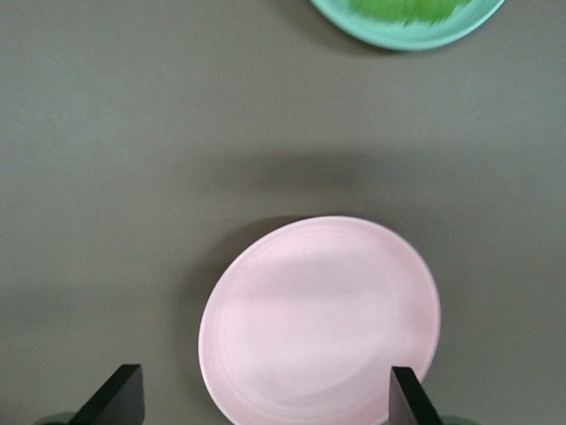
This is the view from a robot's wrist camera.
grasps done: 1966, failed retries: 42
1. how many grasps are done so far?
1966 grasps are done so far.
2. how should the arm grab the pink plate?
Pinch gently by the rim.
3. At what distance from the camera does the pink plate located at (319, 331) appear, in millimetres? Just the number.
347
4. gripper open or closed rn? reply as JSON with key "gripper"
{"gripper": "open"}
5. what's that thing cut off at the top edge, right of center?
It's a mint green plate with something bright green and frilly on it.
